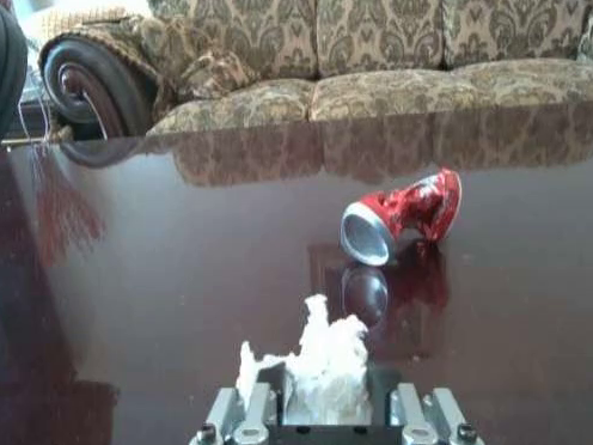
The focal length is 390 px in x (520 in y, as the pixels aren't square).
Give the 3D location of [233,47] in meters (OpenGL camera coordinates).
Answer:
(-0.271, 0.567, -1.729)

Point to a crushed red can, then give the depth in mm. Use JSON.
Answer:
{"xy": [405, 213], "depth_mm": 363}

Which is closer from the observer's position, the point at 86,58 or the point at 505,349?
the point at 505,349

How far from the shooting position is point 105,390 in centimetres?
28.8

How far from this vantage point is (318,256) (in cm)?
41.5

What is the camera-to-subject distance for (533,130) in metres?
0.692

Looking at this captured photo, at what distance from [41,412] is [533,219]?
19.78 inches

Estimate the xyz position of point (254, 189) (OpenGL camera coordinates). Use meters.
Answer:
(-0.062, 0.035, -0.579)

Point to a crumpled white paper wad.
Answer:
(322, 360)

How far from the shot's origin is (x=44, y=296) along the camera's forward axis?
15.79 inches

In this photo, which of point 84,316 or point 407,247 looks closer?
point 84,316

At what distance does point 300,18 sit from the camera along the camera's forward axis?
1.706 metres

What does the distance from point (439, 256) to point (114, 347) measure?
1.040ft

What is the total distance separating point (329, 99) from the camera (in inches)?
51.44

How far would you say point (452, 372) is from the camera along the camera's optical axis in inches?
10.96

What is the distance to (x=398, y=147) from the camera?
67.4 cm

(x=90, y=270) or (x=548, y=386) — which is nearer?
(x=548, y=386)

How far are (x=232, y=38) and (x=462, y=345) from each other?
162.4 centimetres

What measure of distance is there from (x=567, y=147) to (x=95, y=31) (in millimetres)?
1343
